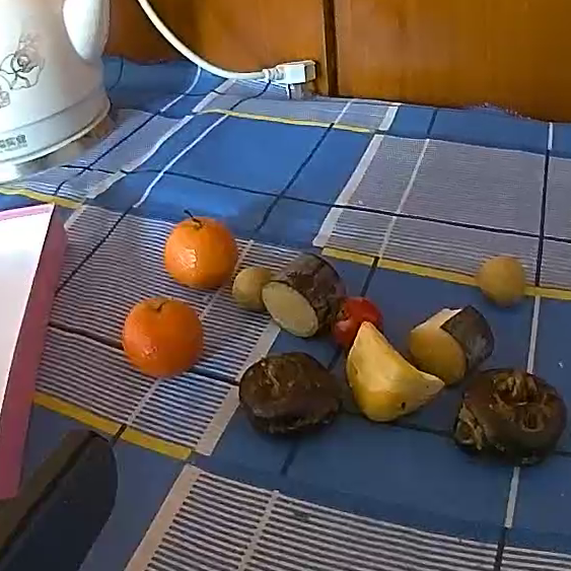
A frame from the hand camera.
Input: For the white ceramic electric kettle to have a larger x coordinate than the small red fruit at pixel x=357, y=316, which way must the x-axis increase across the image: left or right?
Output: Left
Input: In a horizontally flipped, selfie-style version of this photo, is the shallow pink-rimmed tray at pixel x=27, y=348 on the right or left?
Output: Right
Input: Which half of the photo would you search to find the yellow wedge, left or right?
Output: Right
Input: Which of the two gets the larger horizontal pixel coordinate, the small red fruit at pixel x=357, y=316 or the white ceramic electric kettle?
Output: The small red fruit
Input: After applying np.flipud to the image, which would appear lower, the small red fruit at pixel x=357, y=316 or the white ceramic electric kettle?
Output: The white ceramic electric kettle
Input: Swinging the camera right or left: which one points it more away from the yellow wedge?
Output: Left
